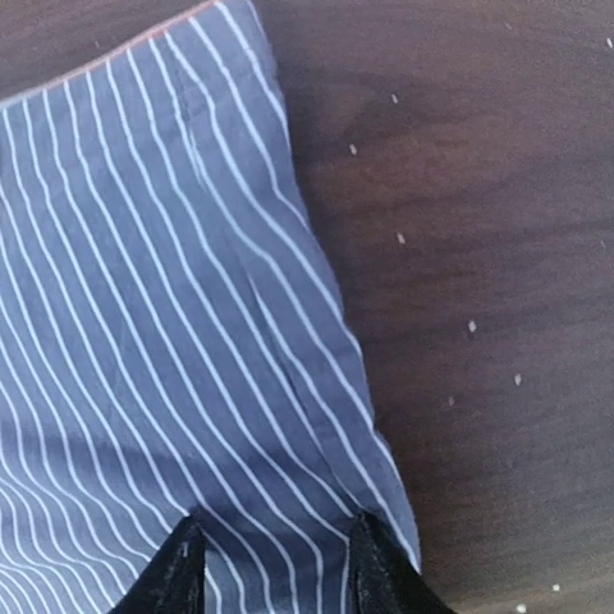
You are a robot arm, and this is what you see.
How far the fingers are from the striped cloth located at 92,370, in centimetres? The gap is 5.8 cm.
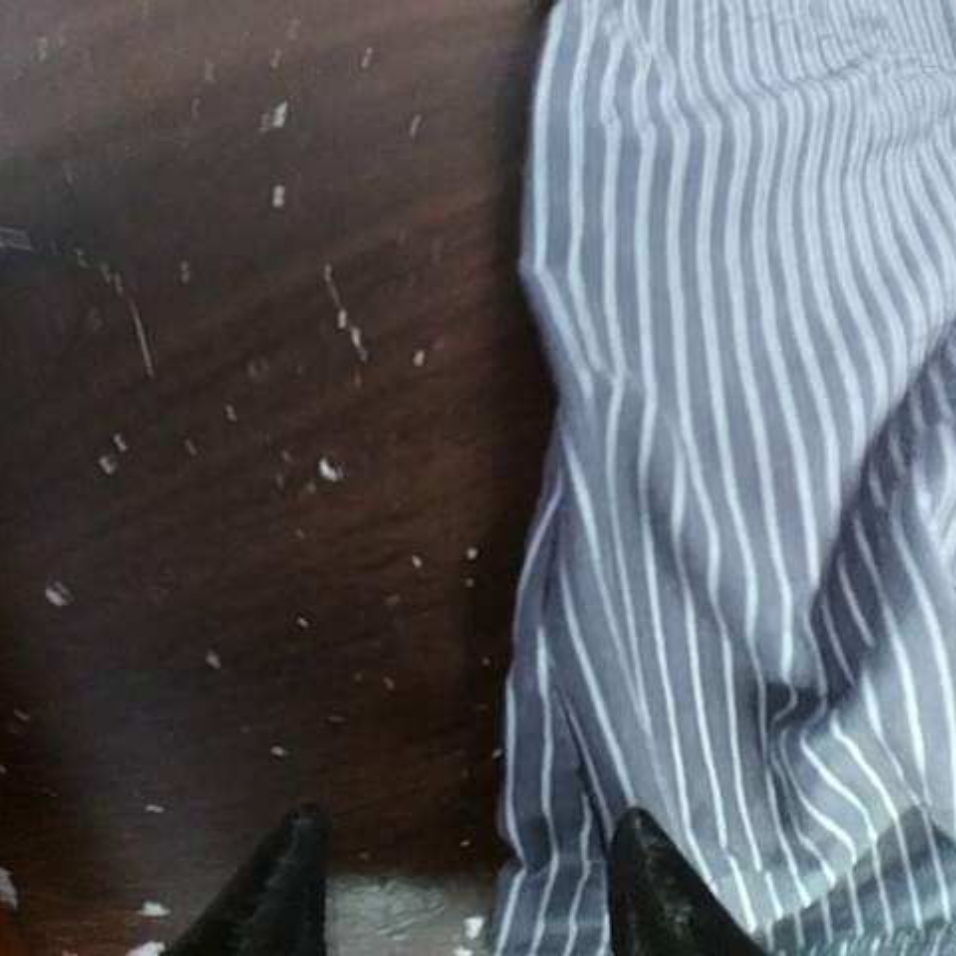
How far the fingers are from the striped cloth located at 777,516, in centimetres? The gap is 7.5 cm.
